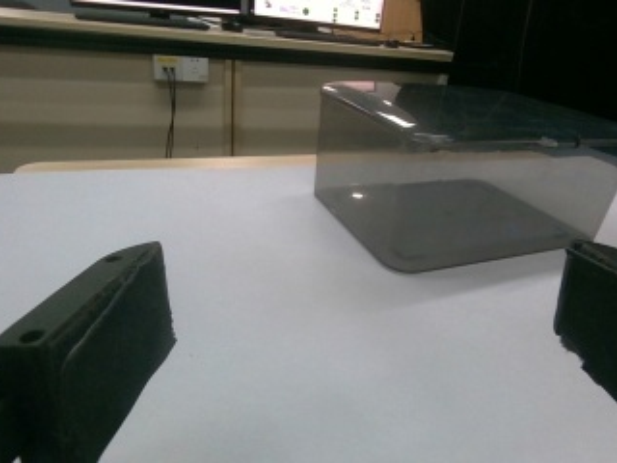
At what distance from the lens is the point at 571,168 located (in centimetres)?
30.8

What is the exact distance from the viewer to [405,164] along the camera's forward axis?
0.265 m

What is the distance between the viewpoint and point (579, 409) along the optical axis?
0.664 ft

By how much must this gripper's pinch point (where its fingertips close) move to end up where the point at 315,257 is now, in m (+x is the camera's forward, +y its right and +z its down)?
(0.195, -0.008, 0.012)

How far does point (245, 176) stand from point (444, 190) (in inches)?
8.87

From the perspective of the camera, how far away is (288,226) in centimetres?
34.7

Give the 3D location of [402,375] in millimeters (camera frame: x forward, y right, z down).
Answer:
(214, 48, 74)

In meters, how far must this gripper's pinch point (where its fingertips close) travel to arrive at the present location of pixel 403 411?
0.117

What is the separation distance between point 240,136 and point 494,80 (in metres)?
0.941

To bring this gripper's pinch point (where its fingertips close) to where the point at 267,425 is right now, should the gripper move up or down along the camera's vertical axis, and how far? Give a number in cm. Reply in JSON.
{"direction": "down", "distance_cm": 7.7}

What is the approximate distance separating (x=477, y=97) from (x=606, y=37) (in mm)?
1225

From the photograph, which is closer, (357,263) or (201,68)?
(357,263)

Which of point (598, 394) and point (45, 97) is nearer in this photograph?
point (598, 394)

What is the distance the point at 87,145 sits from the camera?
1.383m

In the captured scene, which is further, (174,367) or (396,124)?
(396,124)

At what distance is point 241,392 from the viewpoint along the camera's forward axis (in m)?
0.197

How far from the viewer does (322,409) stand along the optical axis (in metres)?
0.192

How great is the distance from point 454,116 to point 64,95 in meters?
1.346

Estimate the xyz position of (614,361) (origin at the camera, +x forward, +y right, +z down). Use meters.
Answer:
(0.077, 0.058, 0.025)

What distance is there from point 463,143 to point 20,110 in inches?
55.83

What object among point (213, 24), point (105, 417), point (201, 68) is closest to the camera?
point (105, 417)

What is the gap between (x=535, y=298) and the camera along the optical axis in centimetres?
28.6

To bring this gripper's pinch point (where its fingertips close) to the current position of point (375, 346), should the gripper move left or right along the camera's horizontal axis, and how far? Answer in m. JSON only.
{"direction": "right", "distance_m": 0.024}

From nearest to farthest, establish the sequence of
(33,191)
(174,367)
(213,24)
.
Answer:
1. (174,367)
2. (33,191)
3. (213,24)

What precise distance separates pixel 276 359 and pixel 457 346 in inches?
4.10

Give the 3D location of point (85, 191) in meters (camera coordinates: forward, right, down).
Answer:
(0.372, -0.196, -0.035)

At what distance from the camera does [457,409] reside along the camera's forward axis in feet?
0.648
